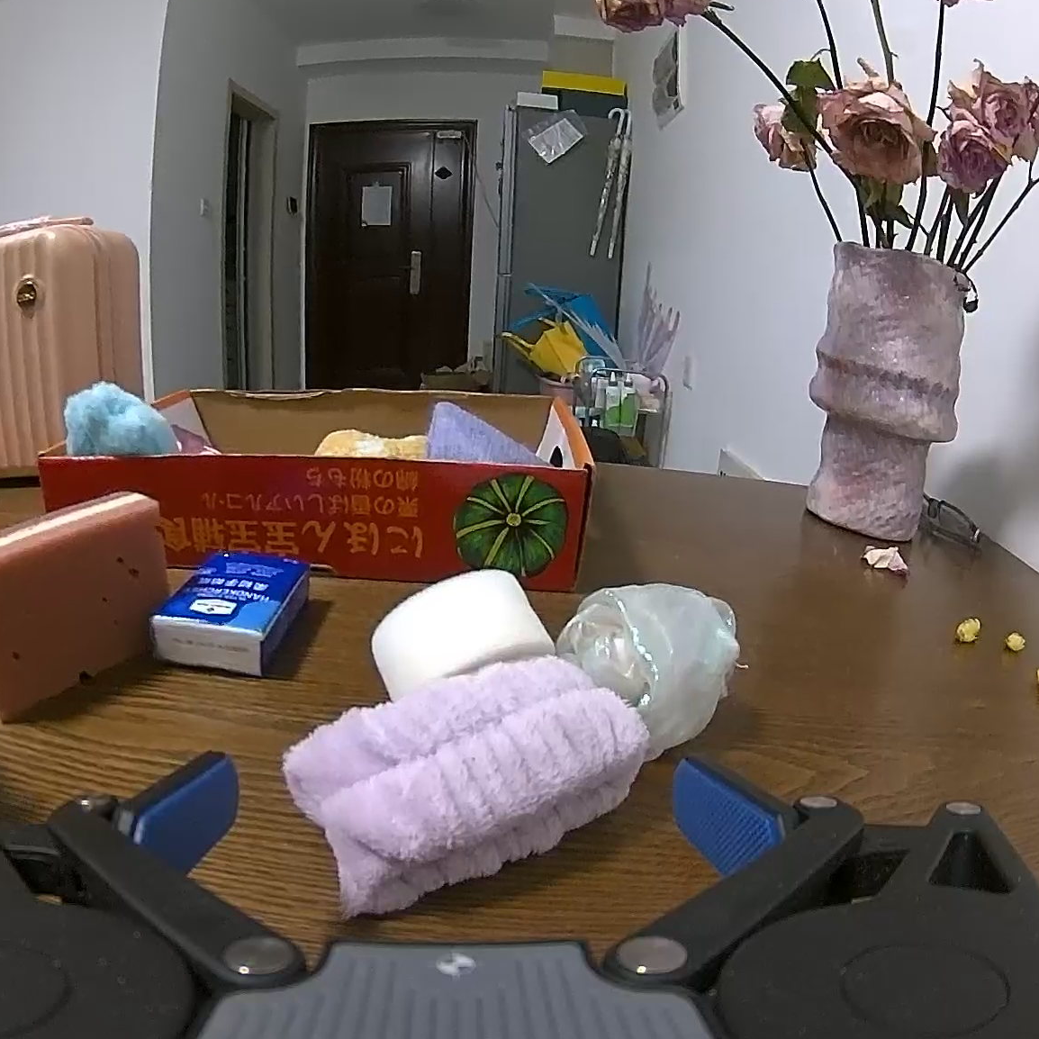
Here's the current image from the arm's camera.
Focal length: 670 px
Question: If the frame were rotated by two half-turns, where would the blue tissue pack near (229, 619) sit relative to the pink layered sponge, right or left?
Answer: right

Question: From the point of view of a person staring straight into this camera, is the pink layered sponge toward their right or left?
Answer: right

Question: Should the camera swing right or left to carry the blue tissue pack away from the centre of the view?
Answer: right

